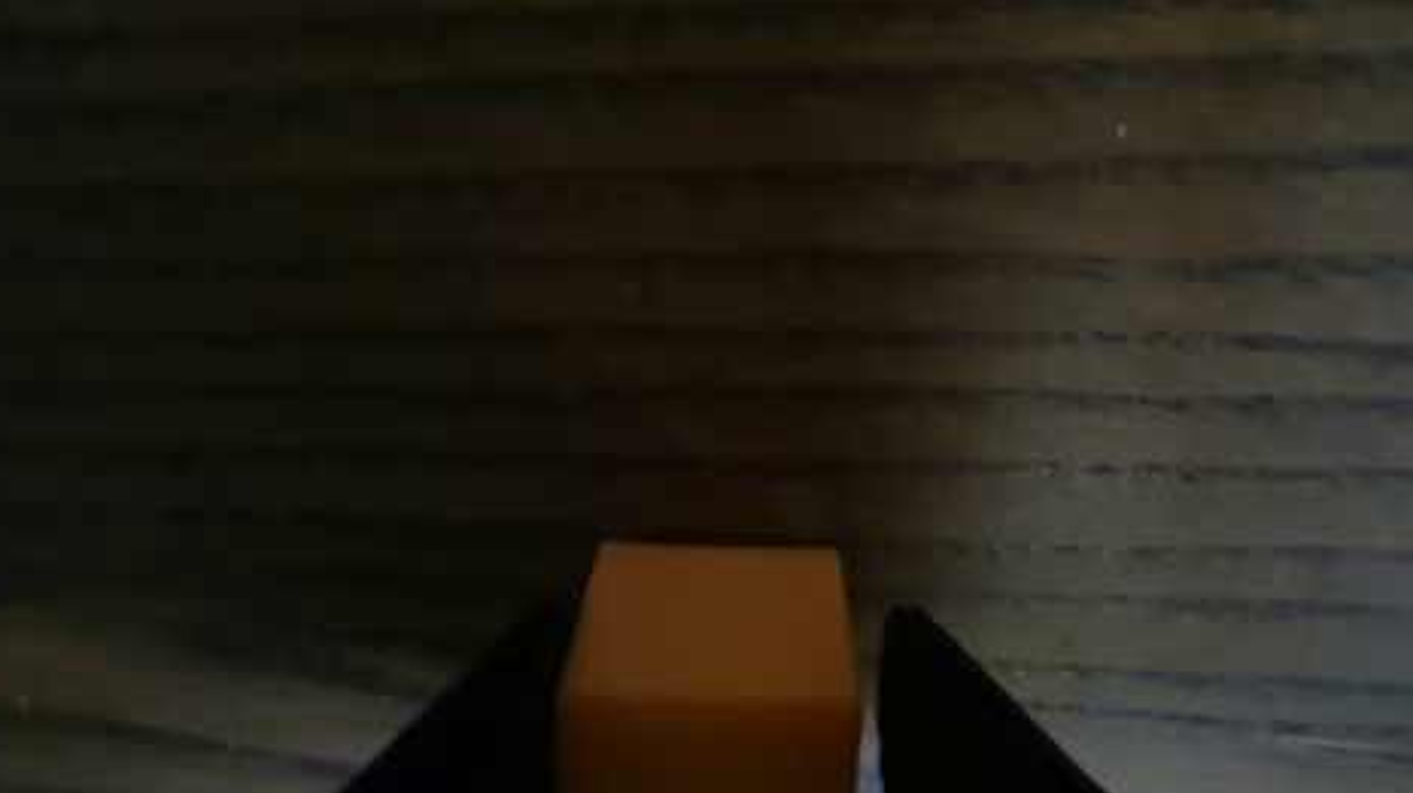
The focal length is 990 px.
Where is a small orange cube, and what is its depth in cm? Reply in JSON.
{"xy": [709, 700], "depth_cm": 8.0}
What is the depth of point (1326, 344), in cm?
9.7
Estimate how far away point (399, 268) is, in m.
0.098
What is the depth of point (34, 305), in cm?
10.1
